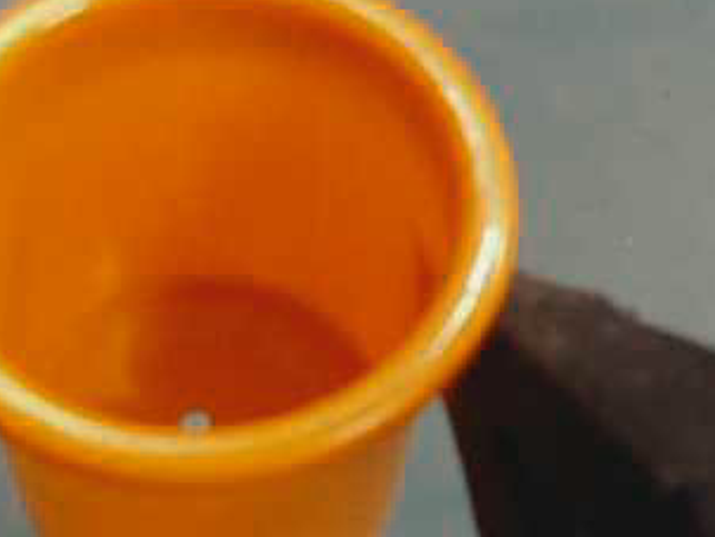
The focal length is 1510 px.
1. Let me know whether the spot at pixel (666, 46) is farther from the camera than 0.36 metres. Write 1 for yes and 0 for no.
0
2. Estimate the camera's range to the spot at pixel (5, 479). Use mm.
about 201 millimetres
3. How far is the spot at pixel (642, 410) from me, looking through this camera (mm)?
about 112 millimetres
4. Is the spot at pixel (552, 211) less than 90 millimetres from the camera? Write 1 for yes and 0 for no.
0
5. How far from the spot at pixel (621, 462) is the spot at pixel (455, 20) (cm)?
about 15.3 centimetres
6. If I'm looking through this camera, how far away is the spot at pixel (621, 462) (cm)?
about 11.1 centimetres
